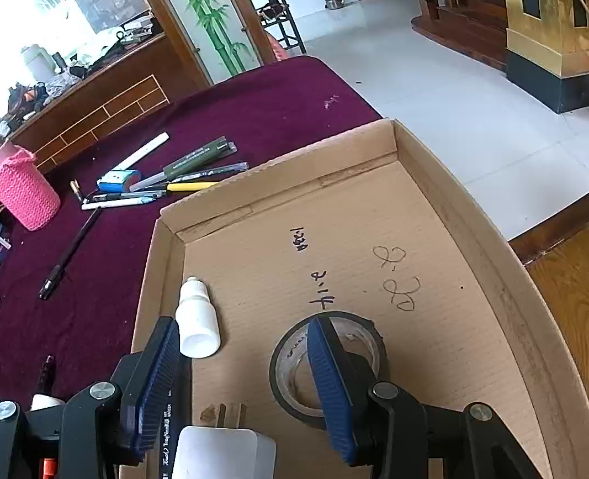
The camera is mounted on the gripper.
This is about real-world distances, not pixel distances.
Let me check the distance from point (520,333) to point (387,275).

8.6 centimetres

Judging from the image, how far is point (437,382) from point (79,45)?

138.1 centimetres

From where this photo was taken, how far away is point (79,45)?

90.9 centimetres

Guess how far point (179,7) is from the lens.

93.7 centimetres

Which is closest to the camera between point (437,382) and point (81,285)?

Point (437,382)

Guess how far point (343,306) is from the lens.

19.0 centimetres

